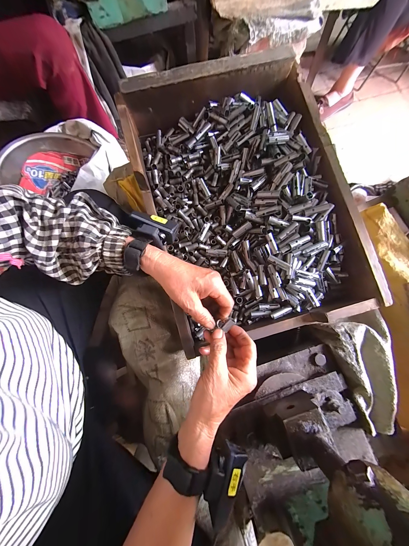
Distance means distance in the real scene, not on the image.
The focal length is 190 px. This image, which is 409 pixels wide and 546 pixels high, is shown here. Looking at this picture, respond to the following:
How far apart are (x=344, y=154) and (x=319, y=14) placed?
50.9cm

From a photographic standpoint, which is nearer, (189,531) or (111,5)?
(189,531)

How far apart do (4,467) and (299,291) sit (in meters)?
0.408

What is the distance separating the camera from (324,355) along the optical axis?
33.2cm

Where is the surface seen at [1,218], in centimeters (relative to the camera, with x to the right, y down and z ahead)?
(-24.2, -6.4, 22.9)

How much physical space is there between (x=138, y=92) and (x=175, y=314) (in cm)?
36.6

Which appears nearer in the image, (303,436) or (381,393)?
(303,436)

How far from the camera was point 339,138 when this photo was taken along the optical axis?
0.936 meters

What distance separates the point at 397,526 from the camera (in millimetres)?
119

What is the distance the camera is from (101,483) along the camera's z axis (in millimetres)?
370

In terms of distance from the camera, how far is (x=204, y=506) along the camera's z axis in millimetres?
304

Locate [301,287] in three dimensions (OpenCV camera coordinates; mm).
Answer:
(162, 25, 322)

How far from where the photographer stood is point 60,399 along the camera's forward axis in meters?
0.267

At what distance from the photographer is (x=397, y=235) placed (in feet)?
1.398

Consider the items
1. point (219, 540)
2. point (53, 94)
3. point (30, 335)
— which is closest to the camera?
point (30, 335)

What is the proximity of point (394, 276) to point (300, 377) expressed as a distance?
322mm

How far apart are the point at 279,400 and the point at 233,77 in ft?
1.768

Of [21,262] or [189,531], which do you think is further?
[21,262]

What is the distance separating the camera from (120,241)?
26.3 cm

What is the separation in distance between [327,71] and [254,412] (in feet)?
5.385

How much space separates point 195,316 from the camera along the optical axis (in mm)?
260

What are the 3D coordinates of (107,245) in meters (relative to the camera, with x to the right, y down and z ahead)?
(-0.131, -0.038, 0.260)

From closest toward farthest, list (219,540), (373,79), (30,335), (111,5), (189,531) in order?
(189,531) < (30,335) < (219,540) < (111,5) < (373,79)
